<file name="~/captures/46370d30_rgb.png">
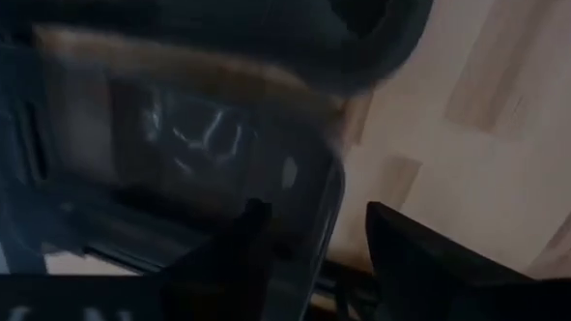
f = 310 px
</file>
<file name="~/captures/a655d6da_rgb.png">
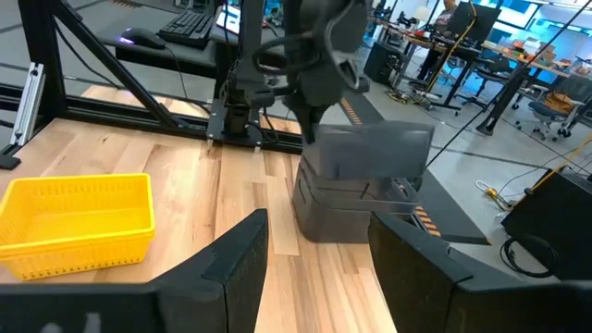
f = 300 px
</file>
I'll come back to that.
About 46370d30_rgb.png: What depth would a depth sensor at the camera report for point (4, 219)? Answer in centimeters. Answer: Looks like 23.0 cm.
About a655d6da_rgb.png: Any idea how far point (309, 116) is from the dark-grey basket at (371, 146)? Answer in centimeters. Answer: Close to 10.2 cm.
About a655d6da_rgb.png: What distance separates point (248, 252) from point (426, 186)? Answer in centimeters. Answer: The distance is about 268.2 cm.
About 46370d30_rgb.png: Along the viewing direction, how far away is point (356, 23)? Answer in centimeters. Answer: About 16.2 cm from the camera.
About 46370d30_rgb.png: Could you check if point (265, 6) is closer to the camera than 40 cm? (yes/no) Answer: yes
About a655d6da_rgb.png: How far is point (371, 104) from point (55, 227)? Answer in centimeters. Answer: Just about 382.6 cm.
